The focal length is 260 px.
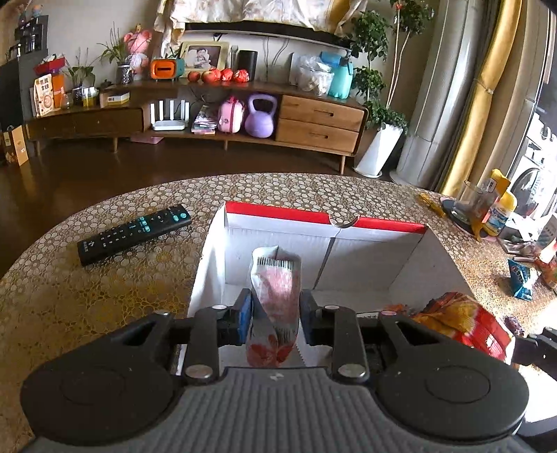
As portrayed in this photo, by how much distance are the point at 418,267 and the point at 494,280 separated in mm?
276

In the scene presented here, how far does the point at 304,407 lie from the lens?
4.8 centimetres

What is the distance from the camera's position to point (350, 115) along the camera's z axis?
137.4 cm

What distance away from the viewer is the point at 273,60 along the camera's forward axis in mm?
1460

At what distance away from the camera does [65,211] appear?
1005mm

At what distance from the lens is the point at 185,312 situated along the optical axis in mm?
243

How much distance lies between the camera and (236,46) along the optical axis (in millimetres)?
1369

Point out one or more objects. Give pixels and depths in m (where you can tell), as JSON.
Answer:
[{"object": "black remote", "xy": [134, 233], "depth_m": 0.297}, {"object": "coaster", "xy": [457, 216], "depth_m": 0.485}, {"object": "blue snack packet", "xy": [520, 279]}]

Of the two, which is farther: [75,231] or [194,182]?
[194,182]

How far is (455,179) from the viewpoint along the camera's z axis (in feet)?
4.54

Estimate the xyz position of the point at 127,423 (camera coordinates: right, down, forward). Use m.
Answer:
(-0.031, 0.040, 0.037)

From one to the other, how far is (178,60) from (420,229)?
1632 millimetres

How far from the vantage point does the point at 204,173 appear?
138.9cm

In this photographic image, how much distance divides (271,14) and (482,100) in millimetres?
1356

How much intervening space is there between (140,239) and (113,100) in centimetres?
155.1

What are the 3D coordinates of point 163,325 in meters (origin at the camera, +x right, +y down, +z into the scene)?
(-0.040, 0.033, 0.081)

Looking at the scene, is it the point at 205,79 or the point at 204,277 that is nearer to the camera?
the point at 204,277

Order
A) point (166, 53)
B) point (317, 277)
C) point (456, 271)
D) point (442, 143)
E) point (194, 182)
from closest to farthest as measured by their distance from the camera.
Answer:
point (456, 271) < point (317, 277) < point (194, 182) < point (166, 53) < point (442, 143)
